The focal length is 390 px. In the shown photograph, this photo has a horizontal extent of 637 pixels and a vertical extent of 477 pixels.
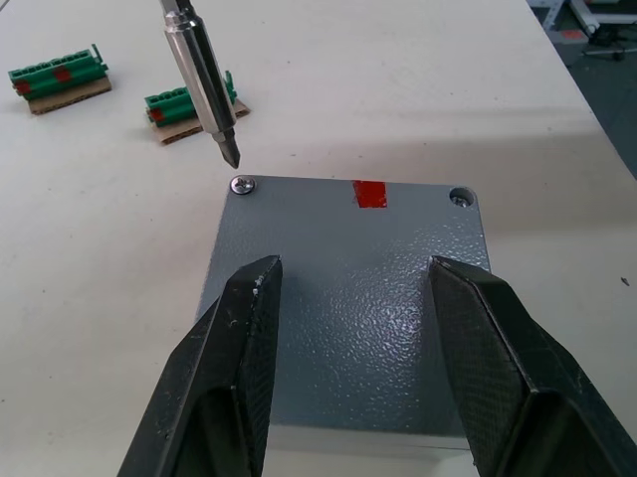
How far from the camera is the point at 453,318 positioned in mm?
81

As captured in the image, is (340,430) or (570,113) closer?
(340,430)

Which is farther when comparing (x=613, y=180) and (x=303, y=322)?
(x=613, y=180)

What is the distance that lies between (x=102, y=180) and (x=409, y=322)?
16.9cm

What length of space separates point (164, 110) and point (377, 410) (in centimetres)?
18.2

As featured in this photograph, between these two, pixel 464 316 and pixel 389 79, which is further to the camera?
pixel 389 79

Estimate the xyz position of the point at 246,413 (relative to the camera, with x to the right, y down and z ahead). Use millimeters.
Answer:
(-11, 28, 60)

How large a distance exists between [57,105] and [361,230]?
203 mm

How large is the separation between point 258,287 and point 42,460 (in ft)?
0.375

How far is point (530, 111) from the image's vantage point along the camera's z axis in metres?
0.234

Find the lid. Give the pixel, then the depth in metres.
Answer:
[347,299], 0.100 metres

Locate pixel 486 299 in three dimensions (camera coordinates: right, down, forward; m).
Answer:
(0.030, 0.012, 0.070)

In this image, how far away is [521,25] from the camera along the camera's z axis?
291 millimetres

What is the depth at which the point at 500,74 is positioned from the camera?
0.255 meters

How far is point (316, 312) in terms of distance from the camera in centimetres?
9.7

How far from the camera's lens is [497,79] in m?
0.251

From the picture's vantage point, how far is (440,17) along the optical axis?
29.3cm

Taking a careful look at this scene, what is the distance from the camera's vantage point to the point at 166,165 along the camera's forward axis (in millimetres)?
200
